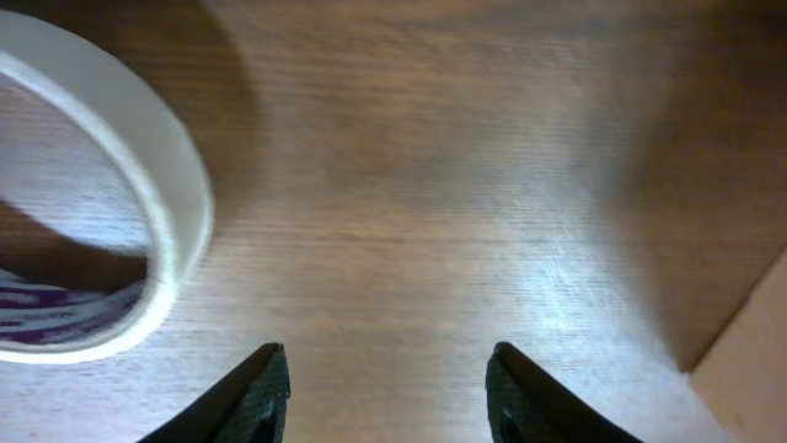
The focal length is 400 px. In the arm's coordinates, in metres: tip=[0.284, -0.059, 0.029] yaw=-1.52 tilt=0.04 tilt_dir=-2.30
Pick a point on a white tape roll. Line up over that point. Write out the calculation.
White tape roll: pixel (78, 78)
Going straight down, the gripper lands at: (389, 261)
Offset right in the picture ≈ -0.069 m
Offset up in the picture ≈ 0.062 m
Picture right, in the arm's axes = (cos(yaw), sin(yaw)) = (cos(-1.52), sin(-1.52)) = (0.051, -0.999)
Picture up, in the arm's axes = (-sin(yaw), cos(yaw)) = (0.999, 0.051)
Move = offset right × picture right + offset up × picture up = -0.069 × (0.051, -0.999) + 0.062 × (0.999, 0.051) = (0.058, 0.072) m
Goal = tip + move = (0.284, -0.059) + (0.058, 0.072) = (0.342, 0.013) m
Length of the move = √(0.058² + 0.072²) = 0.092 m
Lined up to begin with (within 0.02 m)? 0.092 ≥ 0.02, so no
